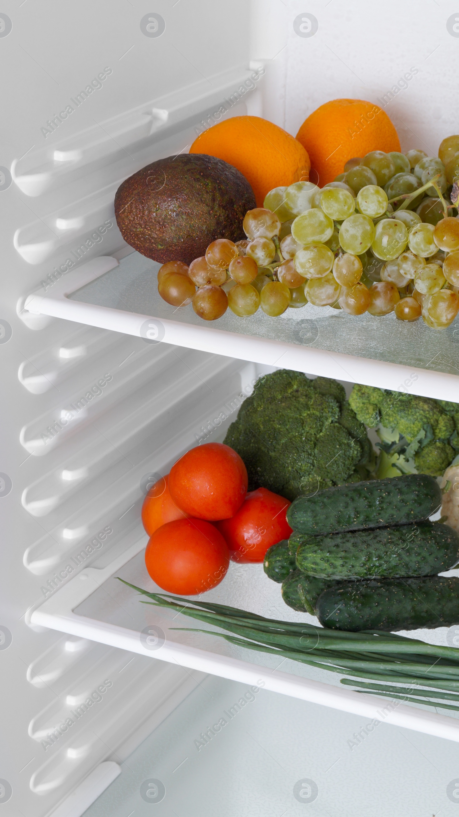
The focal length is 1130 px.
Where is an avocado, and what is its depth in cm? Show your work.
Pixel: (183, 206)
Edges: (118, 222), (252, 189)
Apparent size = sqrt((252 - 118)^2 + (222 - 189)^2) = 138 px
Real size ≈ 9.7 cm
Distance from the camera = focal length * real size / apparent size = 1130 * 9.7 / 138 = 79.4 cm
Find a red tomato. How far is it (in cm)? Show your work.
Pixel: (187, 556)
Edges: (145, 559), (229, 555)
Apparent size = sqrt((229 - 145)^2 + (559 - 555)^2) = 84 px
Real size ≈ 6.7 cm
Distance from the camera = focal length * real size / apparent size = 1130 * 6.7 / 84 = 90.1 cm
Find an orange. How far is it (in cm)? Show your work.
Pixel: (256, 152)
Edges: (204, 131), (307, 173)
Apparent size = sqrt((307 - 204)^2 + (173 - 131)^2) = 111 px
Real size ≈ 8.3 cm
Distance from the camera = focal length * real size / apparent size = 1130 * 8.3 / 111 = 84.5 cm
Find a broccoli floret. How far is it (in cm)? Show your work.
Pixel: (296, 435)
Edges: (237, 417), (367, 457)
Apparent size = sqrt((367 - 237)^2 + (457 - 417)^2) = 136 px
Real size ≈ 11.9 cm
Distance from the camera = focal length * real size / apparent size = 1130 * 11.9 / 136 = 98.9 cm
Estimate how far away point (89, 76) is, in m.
0.807
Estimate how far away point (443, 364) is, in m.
0.736
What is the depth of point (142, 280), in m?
0.842
